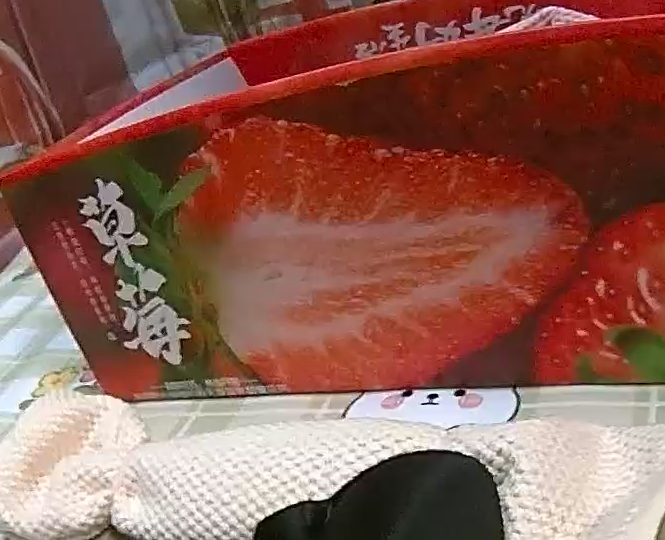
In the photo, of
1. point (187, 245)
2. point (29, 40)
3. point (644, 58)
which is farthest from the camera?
point (29, 40)

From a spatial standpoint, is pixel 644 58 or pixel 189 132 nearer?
pixel 644 58

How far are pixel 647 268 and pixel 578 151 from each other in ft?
0.15

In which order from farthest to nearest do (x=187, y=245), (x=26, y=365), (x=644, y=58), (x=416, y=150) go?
(x=26, y=365)
(x=187, y=245)
(x=416, y=150)
(x=644, y=58)

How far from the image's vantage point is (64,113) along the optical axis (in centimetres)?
78.3

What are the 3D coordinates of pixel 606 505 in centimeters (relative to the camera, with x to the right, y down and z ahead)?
(7.3, 6.1, 18.2)

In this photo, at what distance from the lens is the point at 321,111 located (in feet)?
0.81

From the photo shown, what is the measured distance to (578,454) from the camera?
0.642ft

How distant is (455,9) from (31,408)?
0.32 metres

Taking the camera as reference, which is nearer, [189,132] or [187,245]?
[189,132]

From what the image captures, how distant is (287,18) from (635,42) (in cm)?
87.8

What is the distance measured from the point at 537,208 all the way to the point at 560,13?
0.22 m

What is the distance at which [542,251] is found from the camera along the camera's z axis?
0.24m

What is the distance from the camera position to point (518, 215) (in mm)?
238

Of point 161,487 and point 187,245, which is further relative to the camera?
point 187,245

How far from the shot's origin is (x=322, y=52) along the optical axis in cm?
47.4

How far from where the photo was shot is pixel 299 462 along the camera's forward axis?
0.22 metres

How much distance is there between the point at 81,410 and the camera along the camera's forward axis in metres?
0.30

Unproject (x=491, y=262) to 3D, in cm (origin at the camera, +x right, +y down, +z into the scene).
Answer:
(5.3, -0.3, 25.0)

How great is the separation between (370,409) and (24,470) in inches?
5.65

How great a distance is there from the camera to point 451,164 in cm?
23.8

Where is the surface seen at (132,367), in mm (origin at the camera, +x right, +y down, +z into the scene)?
(-96, 44, 347)
